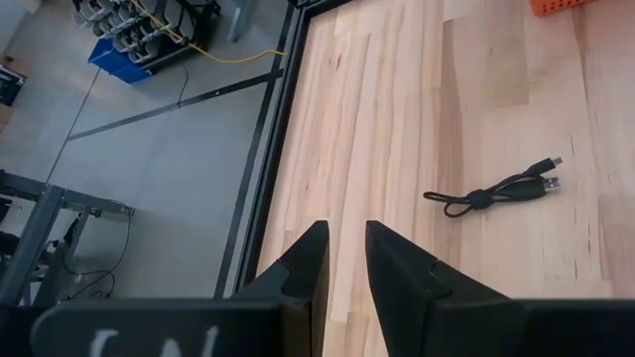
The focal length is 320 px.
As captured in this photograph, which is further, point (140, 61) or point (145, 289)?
point (140, 61)

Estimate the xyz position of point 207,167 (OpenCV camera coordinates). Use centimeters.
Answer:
(-75.7, -9.6, 216.2)

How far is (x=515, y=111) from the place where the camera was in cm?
34.1

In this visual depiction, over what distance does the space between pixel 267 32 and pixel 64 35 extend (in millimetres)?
4211

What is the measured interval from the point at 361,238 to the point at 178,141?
244.3cm

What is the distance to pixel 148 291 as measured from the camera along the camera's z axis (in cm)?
202.6

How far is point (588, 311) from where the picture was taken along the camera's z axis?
3.6 centimetres

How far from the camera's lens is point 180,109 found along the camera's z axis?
2.688m

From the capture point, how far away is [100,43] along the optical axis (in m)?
3.230

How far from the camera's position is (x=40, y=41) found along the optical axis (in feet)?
16.561

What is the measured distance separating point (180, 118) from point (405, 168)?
2616 mm

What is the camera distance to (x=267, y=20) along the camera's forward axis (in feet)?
8.044

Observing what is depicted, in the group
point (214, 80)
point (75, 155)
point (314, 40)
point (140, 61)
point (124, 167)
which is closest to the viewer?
point (314, 40)

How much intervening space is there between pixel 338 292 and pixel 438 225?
0.138 meters

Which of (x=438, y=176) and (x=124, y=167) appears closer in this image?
(x=438, y=176)

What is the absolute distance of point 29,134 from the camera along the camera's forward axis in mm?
4660

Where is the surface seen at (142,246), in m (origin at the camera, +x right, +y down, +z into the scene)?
(-1.253, 0.459, 2.250)
